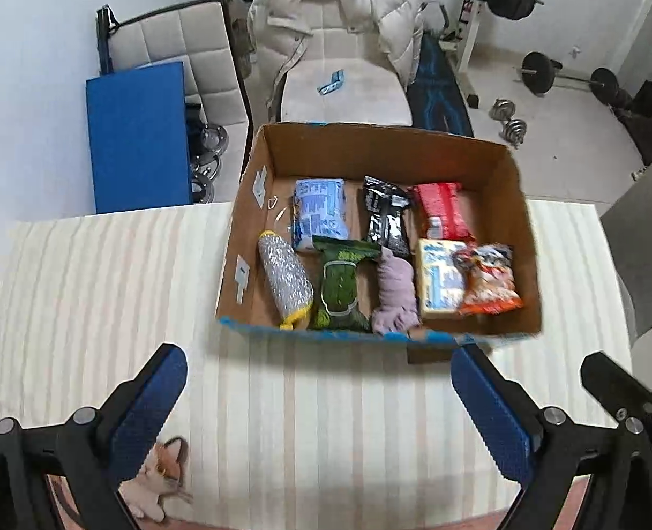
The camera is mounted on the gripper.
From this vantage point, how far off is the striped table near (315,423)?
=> 36.3 cm
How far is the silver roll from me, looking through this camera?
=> 37.8 cm
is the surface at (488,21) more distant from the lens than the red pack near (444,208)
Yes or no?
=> Yes
